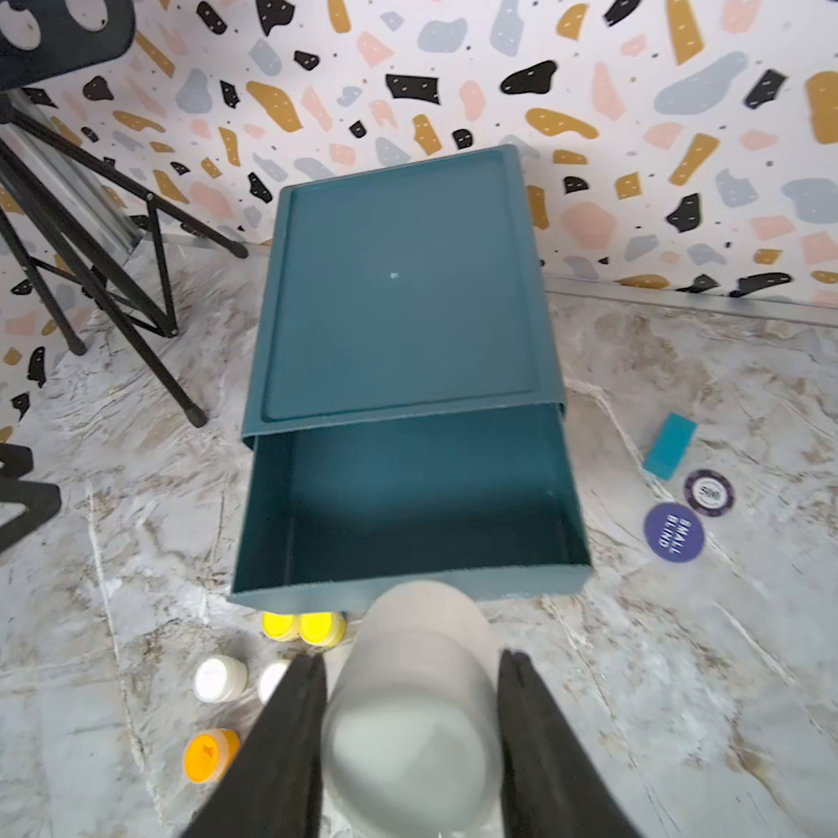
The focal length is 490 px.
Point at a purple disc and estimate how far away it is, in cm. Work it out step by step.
Pixel: (675, 536)
Opposite edges: (645, 532), (703, 532)
Size in the image = 703 - 645 = 58 px
Actual size: about 4.8 cm
Distance = focal length * actual size / size in the image = 490 * 4.8 / 58 = 40.6 cm
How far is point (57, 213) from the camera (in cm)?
47.1
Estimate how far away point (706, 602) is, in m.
0.398
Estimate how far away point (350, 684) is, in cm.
8.2
